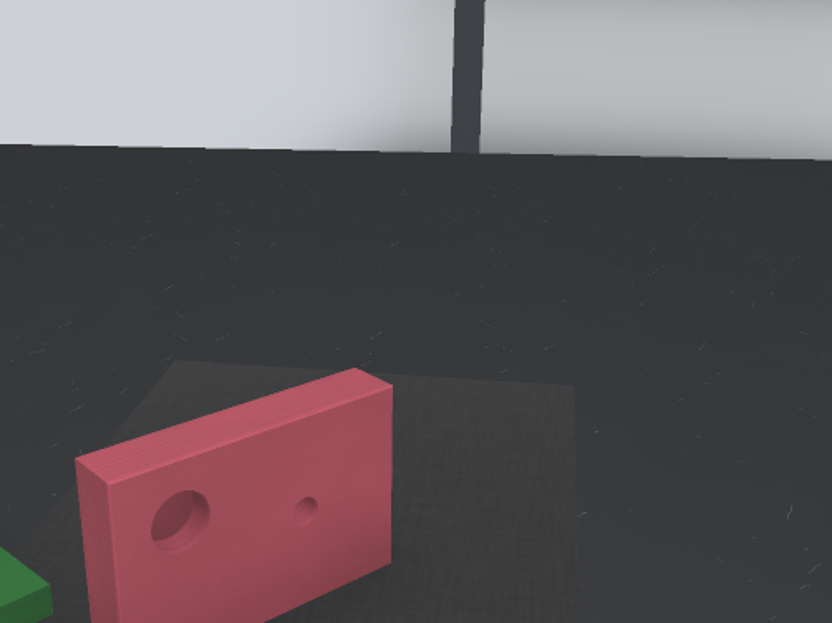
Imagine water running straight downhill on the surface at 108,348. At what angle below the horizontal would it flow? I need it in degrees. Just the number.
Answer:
0
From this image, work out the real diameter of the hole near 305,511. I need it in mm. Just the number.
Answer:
11
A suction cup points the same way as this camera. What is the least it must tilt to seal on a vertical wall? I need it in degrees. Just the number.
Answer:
20
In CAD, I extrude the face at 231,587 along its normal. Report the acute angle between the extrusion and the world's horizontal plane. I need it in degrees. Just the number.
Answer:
0
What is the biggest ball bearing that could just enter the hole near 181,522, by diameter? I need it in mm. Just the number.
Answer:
23
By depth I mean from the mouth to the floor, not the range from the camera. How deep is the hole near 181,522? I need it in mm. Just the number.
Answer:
11
